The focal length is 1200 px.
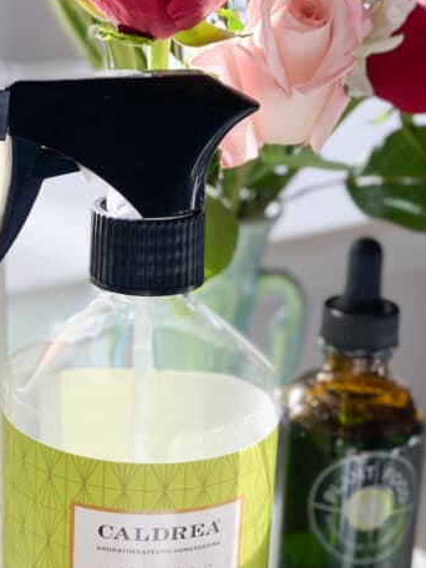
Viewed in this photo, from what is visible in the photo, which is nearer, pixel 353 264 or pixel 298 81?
pixel 298 81

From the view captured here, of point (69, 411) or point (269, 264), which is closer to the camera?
point (69, 411)

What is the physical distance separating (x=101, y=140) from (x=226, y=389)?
14 cm

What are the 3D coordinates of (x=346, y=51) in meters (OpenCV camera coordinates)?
(0.04, -0.08, 0.41)

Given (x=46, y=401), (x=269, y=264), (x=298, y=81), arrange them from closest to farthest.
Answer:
(x=298, y=81) < (x=46, y=401) < (x=269, y=264)

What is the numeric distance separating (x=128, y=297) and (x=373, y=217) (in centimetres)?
14

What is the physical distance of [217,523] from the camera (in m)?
0.44

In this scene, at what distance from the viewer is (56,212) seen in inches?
32.7

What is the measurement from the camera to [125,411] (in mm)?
488

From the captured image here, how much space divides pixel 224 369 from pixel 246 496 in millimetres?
63

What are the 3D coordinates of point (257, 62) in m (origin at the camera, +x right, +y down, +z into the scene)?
(0.01, -0.07, 0.41)

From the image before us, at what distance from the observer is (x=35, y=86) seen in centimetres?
39

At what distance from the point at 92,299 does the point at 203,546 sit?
109mm

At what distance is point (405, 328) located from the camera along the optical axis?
861 millimetres

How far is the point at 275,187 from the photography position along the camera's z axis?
1.75ft

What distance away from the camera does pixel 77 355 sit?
0.49 metres

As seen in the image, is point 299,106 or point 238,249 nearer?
point 299,106

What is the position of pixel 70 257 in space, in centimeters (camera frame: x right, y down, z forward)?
(-9, -2, 76)

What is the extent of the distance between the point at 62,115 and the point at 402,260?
47 centimetres

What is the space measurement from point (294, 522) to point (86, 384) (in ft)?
0.37

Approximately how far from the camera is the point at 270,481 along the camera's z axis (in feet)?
1.52

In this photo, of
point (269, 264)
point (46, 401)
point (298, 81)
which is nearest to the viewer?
point (298, 81)

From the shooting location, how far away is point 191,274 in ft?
1.40
